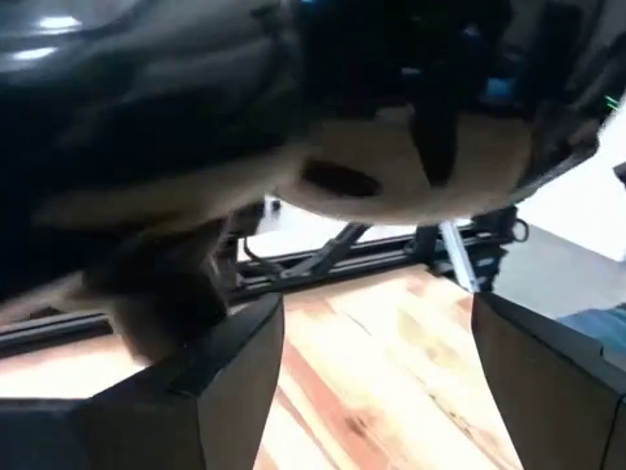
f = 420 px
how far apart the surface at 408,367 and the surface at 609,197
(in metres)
Looks like 3.051 m.
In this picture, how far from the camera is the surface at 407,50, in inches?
2.6 in from the camera.
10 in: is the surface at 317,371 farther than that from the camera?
Yes.
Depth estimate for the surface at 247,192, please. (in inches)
It's 2.8 in away.
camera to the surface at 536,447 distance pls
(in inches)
I'd say 3.0 in.
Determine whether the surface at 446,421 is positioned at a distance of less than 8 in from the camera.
No.
